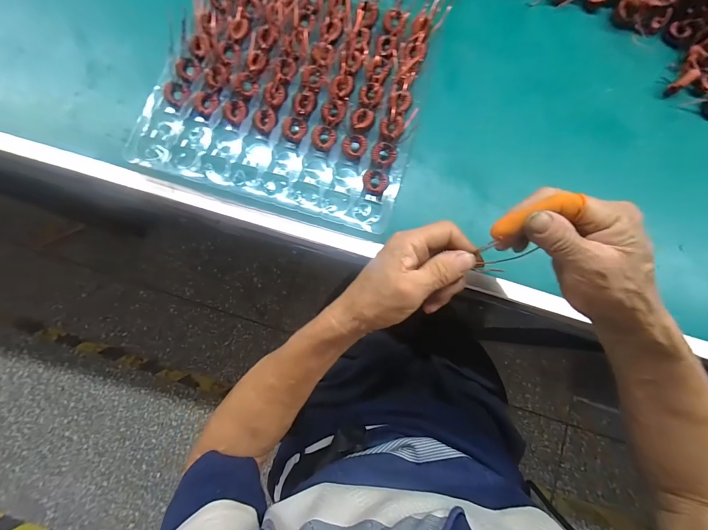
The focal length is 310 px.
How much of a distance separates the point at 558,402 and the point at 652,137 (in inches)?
36.82

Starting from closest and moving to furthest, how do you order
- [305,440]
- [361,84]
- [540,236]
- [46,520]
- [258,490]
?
[540,236] < [258,490] < [361,84] < [305,440] < [46,520]

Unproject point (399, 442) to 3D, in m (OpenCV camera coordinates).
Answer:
(0.050, 0.195, 0.334)

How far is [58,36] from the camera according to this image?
36.9 centimetres

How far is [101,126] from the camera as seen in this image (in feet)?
1.185

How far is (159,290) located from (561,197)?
114.1cm

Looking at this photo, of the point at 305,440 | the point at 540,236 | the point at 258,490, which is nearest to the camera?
the point at 540,236

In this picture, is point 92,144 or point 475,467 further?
point 92,144

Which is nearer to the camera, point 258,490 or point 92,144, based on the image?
point 258,490

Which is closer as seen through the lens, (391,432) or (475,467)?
(475,467)

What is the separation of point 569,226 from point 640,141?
0.270m

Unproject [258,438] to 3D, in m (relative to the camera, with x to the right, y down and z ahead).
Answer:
(-0.092, 0.167, 0.294)

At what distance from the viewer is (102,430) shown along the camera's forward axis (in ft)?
2.993

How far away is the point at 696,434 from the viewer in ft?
0.818

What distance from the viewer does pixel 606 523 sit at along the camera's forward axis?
88.8cm

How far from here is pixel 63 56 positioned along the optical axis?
1.191 feet

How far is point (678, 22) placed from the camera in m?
0.374

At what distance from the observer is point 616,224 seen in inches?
8.13

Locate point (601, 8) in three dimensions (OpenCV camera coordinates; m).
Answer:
(0.322, -0.334, 0.396)

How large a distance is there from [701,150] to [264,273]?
99.4 cm

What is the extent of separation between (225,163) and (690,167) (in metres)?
0.534

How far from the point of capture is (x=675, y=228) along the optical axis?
0.350 m

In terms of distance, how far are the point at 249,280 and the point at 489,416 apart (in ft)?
2.713
